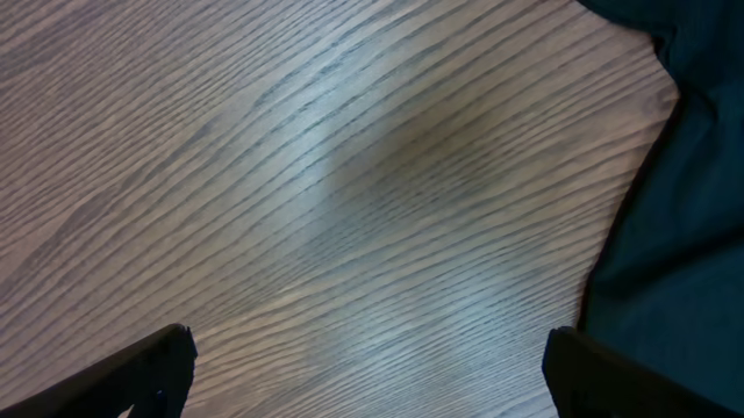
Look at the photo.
Input: How far does the hand have to reach forward to get level with the black garment @ (663, 312), in millimetres?
Output: 133 millimetres
Input: What lateral offset separates the black garment @ (663, 312) from the gripper's fingertips, in millimetres?
Output: right: 201 millimetres
